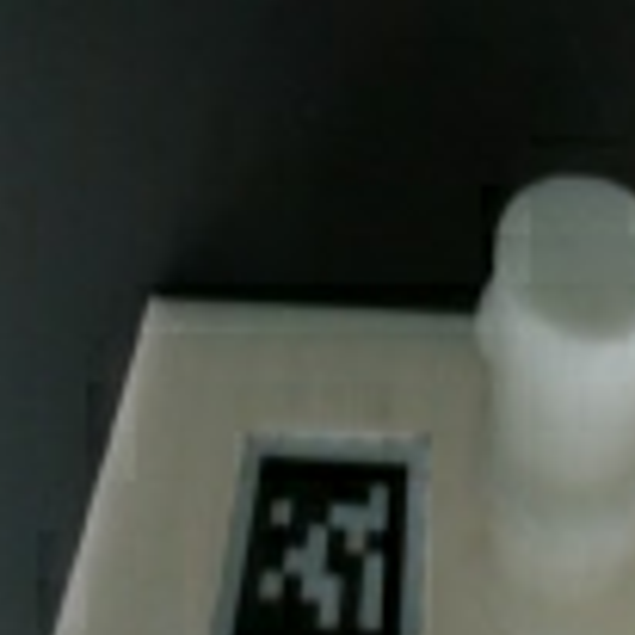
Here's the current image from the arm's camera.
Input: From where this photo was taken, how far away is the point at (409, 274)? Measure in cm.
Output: 14.5
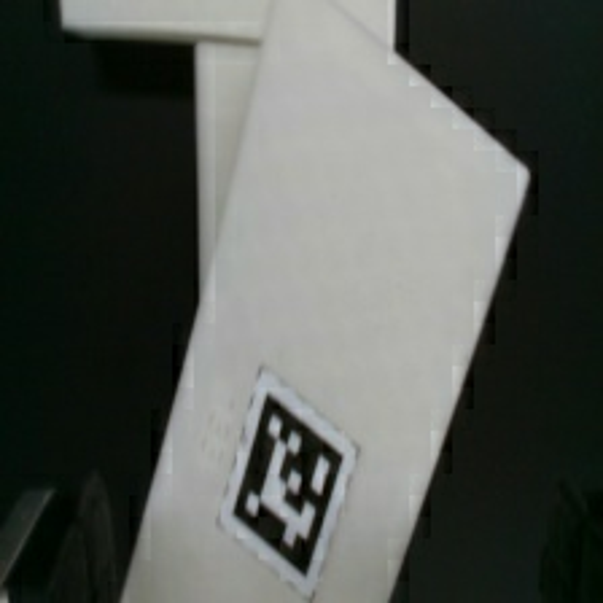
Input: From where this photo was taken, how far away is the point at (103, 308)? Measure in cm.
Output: 26.7
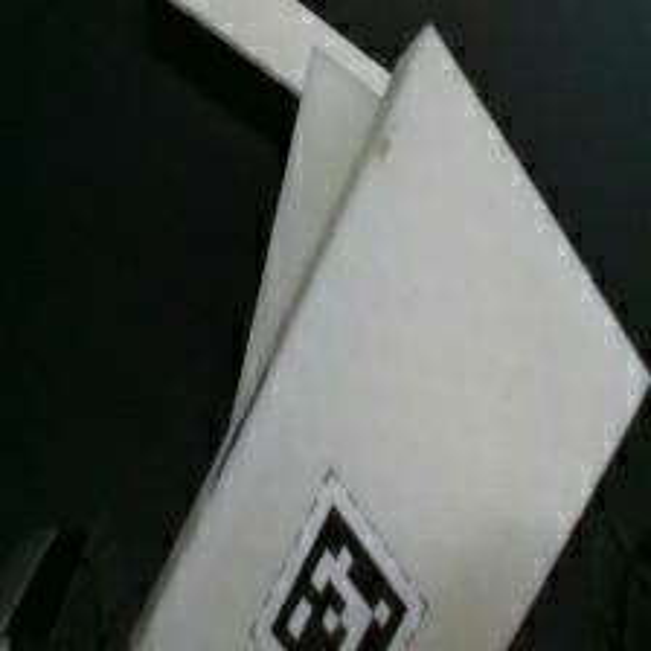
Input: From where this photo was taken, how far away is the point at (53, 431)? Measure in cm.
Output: 25.5
